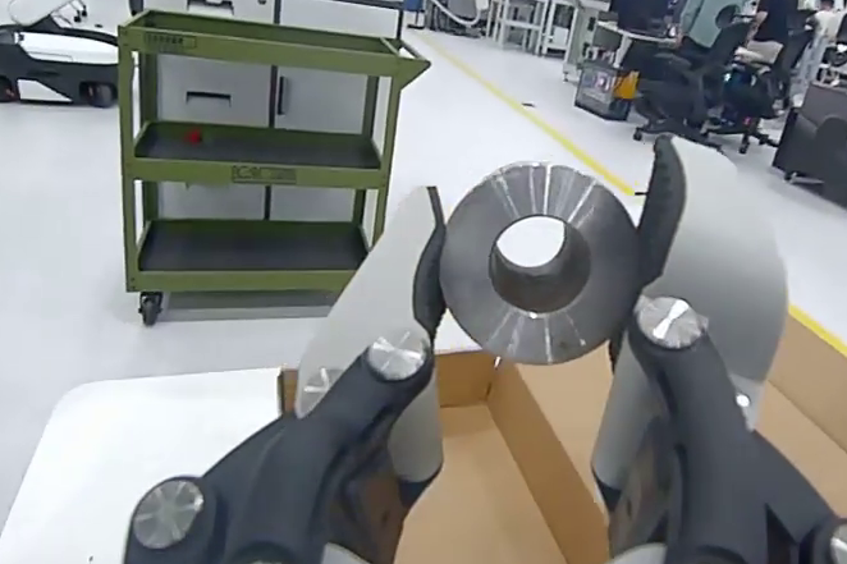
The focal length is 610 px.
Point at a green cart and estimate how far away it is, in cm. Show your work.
Pixel: (256, 180)
Edge pixels: (121, 168), (390, 163)
Apparent span = sqrt((390 - 121)^2 + (168 - 163)^2) = 269 px
True span ≈ 62.4 cm
Distance = focal length * true span / apparent span = 610 * 62.4 / 269 = 141.5 cm
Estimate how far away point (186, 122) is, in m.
1.70
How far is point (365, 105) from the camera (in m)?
1.80
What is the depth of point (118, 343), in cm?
145.7
